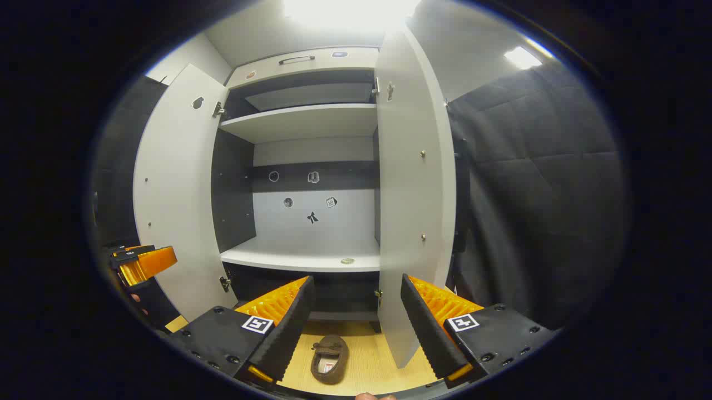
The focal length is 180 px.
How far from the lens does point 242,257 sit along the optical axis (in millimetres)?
407

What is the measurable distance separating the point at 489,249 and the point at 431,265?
0.890 metres

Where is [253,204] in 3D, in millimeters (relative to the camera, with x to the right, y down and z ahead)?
(-422, 3, 642)

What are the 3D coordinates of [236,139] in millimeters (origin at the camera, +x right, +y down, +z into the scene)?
(-428, -262, 487)

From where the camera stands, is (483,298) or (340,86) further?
(483,298)

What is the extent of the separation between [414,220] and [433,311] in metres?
0.133

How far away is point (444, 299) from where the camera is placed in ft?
0.306

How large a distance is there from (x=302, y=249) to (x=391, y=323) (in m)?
0.359

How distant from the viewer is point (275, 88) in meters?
0.438

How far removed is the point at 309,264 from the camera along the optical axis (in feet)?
1.335

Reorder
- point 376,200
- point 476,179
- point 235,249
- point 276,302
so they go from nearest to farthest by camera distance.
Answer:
point 276,302, point 235,249, point 376,200, point 476,179

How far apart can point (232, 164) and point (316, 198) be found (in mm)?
347

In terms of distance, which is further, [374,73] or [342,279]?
[342,279]

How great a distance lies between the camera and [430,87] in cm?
13.1

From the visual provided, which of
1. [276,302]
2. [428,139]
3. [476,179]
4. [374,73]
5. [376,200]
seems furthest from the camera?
[476,179]

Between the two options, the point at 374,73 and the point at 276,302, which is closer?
the point at 276,302

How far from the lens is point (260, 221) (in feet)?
2.126

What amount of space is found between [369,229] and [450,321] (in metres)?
0.617

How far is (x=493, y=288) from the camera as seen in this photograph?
2.112 feet

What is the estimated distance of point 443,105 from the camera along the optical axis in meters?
0.132

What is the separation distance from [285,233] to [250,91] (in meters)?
0.632

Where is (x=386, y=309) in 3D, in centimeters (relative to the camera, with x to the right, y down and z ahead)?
(6.4, 26.1, 32.2)

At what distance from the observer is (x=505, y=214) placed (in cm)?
66.2
